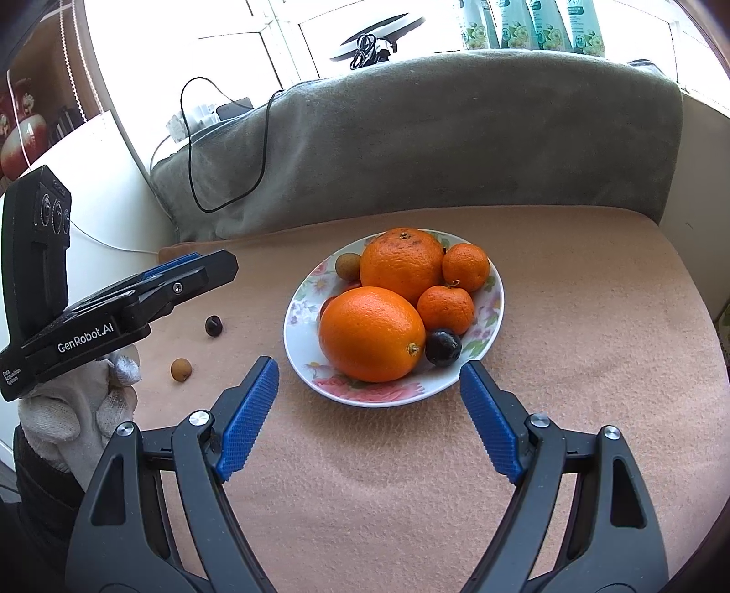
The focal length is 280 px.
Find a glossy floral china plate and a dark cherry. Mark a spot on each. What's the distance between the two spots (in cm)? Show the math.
Glossy floral china plate: pixel (427, 379), depth ≈ 17.1 cm
Dark cherry: pixel (442, 342), depth ≈ 16.6 cm
Difference across the image ≈ 2.6 cm
Depth difference = 17.1 - 16.6 = 0.5 cm
Total distance = √(difference across the image² + depth difference²) = √(2.6² + 0.5²) = 2.6 cm
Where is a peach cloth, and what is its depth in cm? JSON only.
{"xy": [343, 497], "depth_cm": 14.4}
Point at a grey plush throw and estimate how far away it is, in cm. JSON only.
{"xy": [490, 126], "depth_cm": 22.5}
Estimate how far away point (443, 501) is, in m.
0.126
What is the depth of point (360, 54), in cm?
28.9
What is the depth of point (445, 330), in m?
0.172
